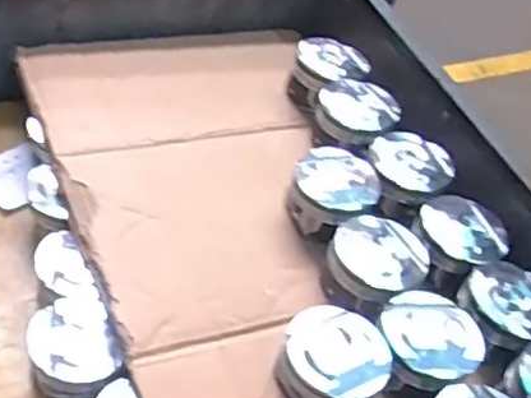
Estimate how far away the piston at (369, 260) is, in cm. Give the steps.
Endpoints: (328, 243), (424, 281)
Actual size ≈ 9.6 cm
Size in pixels = √((424 − 328)² + (281 − 243)²) = 103 px
Focal length ≈ 710 px
Depth = focal length × actual size / size in pixels = 710 × 9.6 / 103 = 66.2 cm
